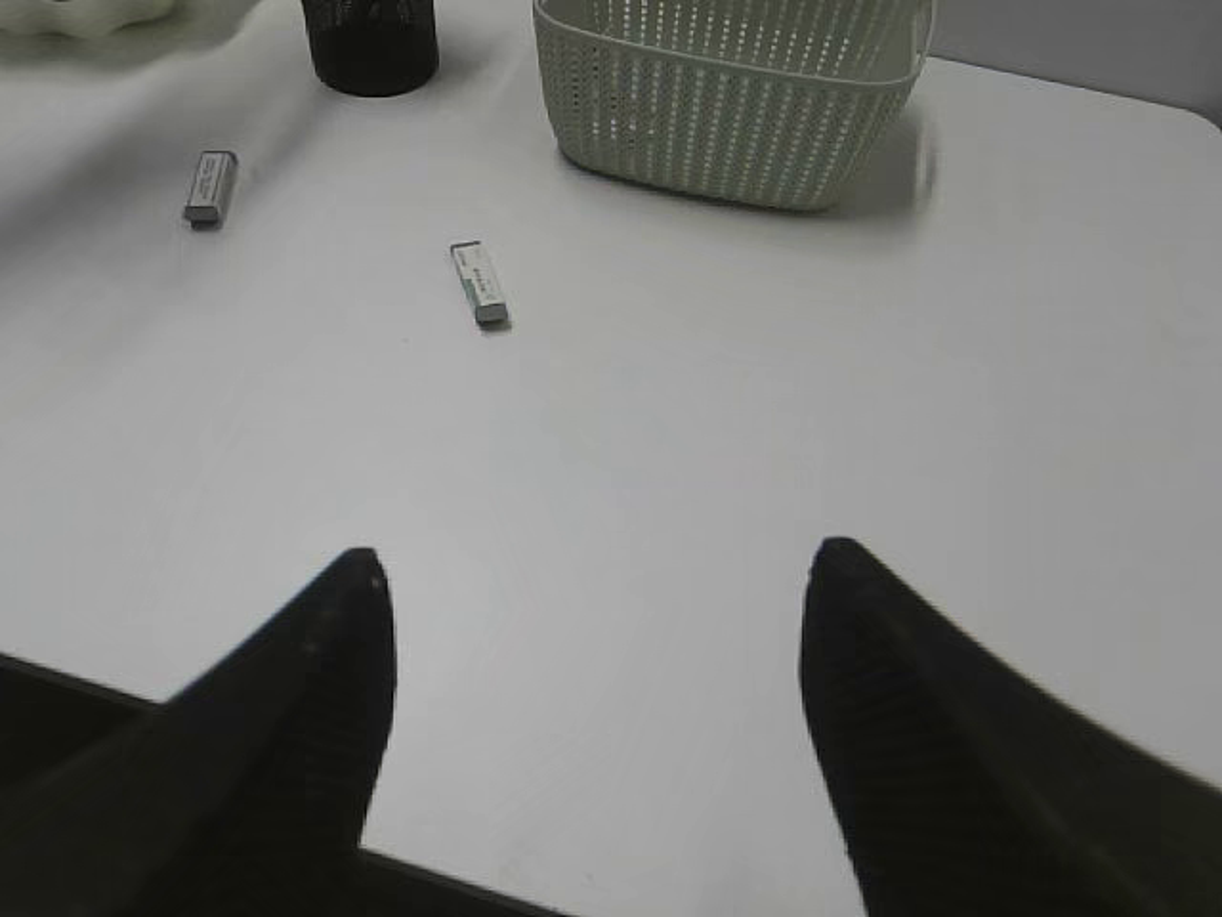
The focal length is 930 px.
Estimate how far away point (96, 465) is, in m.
0.397
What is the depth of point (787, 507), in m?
0.408
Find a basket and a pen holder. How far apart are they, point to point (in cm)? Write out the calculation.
Basket: at (760, 104), depth: about 47.1 cm
Pen holder: at (371, 46), depth: about 55.8 cm
Difference in the image plane: about 22.6 cm
Depth difference = 55.8 - 47.1 = 8.7 cm
Straight-line distance = sqrt(difference in the image plane^2 + depth difference^2) = sqrt(22.6^2 + 8.7^2) = 24.2 cm
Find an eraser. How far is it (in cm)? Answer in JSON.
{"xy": [205, 211], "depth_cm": 48.4}
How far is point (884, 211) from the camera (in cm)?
54.1
